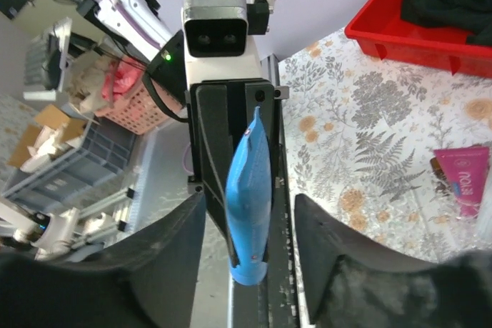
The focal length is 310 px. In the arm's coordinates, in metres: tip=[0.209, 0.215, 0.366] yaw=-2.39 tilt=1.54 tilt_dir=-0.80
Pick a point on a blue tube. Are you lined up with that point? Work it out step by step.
Blue tube: at (249, 177)
Where the gripper would land, going straight down: (249, 198)
Gap right in the picture ≈ 0.007 m
Gap up in the picture ≈ 0.003 m
Picture right, in the arm's axes = (cos(yaw), sin(yaw)) = (cos(-2.39), sin(-2.39)) = (-0.731, -0.683)
Picture up, in the arm's axes = (-sin(yaw), cos(yaw)) = (0.683, -0.731)
Move = gap right × picture right + gap up × picture up = 0.007 × (-0.731, -0.683) + 0.003 × (0.683, -0.731) = (-0.003, -0.007) m
New position = tip + move = (0.209, 0.215) + (-0.003, -0.007) = (0.206, 0.208) m
Distance to move = √((-0.003)² + (-0.007)²) = 0.008 m
Lined up (within 0.02 m)? 0.008 < 0.02, so yes
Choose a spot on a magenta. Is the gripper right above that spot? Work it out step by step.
Magenta: at (463, 161)
Where the gripper would land, going straight down: (249, 198)
Gap right in the picture ≈ 0.111 m
Gap up in the picture ≈ 0.110 m
Picture right, in the arm's axes = (cos(yaw), sin(yaw)) = (cos(-2.39), sin(-2.39)) = (-0.731, -0.683)
Picture up, in the arm's axes = (-sin(yaw), cos(yaw)) = (0.683, -0.731)
Move = gap right × picture right + gap up × picture up = 0.111 × (-0.731, -0.683) + 0.110 × (0.683, -0.731) = (-0.006, -0.156) m
New position = tip + move = (0.209, 0.215) + (-0.006, -0.156) = (0.203, 0.059) m
Distance to move = √((-0.006)² + (-0.156)²) = 0.156 m
Lined up (within 0.02 m)? 0.156 ≥ 0.02, so no
